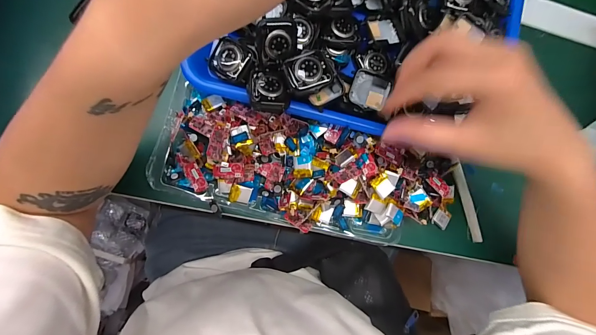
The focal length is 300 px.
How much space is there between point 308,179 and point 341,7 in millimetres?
170

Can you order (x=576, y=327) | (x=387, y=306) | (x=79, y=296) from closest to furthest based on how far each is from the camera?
(x=79, y=296) < (x=576, y=327) < (x=387, y=306)

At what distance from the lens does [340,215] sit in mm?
312

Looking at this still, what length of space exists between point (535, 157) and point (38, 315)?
12.71 inches

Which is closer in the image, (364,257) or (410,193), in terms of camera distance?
(410,193)

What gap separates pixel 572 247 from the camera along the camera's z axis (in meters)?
0.239

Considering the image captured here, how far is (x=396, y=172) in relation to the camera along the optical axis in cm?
29.7

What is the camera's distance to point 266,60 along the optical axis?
0.892ft

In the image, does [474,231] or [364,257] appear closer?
[474,231]

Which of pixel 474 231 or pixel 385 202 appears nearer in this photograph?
pixel 385 202

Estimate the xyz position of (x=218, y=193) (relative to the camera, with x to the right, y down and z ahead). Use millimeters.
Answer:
(-81, 26, 301)

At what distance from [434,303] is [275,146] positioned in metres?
0.717

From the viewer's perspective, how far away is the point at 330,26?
29.2cm

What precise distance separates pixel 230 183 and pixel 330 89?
0.435 feet

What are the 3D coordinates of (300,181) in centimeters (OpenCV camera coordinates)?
(0.2, 1.4, 29.4)

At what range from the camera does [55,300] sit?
181 millimetres

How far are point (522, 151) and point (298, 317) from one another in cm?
22.8

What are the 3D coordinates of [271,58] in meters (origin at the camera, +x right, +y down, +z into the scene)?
(-0.024, -0.099, 0.272)

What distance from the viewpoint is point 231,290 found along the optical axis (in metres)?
0.303

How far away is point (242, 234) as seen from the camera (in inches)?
19.49

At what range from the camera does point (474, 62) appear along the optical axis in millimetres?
192

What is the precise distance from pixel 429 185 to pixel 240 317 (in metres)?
0.218

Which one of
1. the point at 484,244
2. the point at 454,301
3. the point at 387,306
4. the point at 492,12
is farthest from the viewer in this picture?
the point at 454,301
